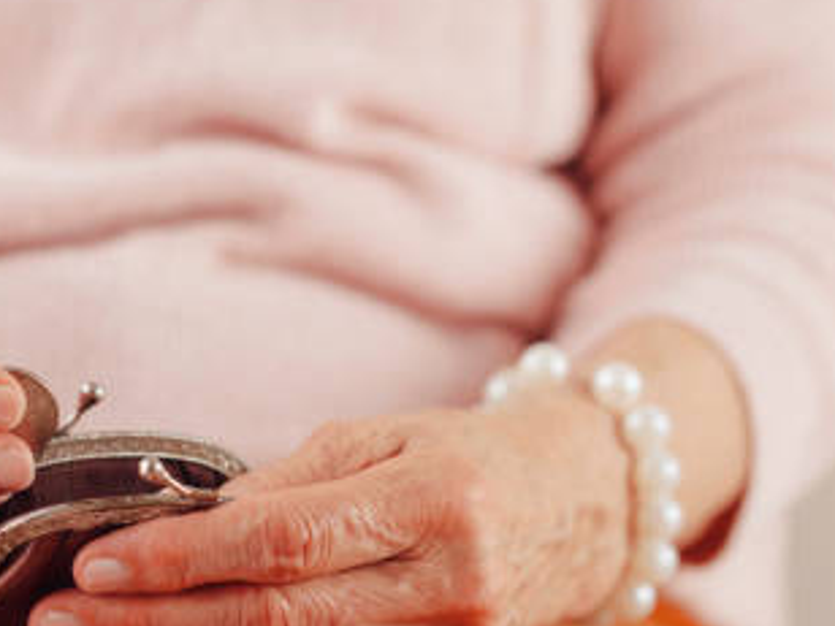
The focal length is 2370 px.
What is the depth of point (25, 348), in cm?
52.2
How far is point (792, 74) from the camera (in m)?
0.584
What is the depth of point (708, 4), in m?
0.579
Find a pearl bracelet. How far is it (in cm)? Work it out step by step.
Pixel: (643, 470)
Opposite edges: (551, 345), (665, 583)
Size in the image = √((665 - 551)² + (583 - 345)²) = 264 px
Real size ≈ 5.7 cm
Depth = focal length × real size / size in the image = 2370 × 5.7 / 264 = 51.2 cm
